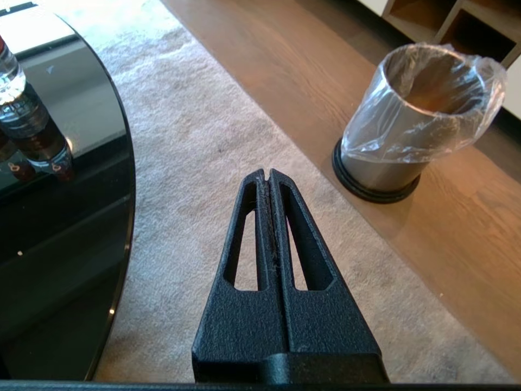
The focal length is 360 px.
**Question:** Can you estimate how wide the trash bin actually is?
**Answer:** About 197mm

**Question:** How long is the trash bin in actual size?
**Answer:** About 357mm

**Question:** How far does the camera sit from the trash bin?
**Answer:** About 636mm

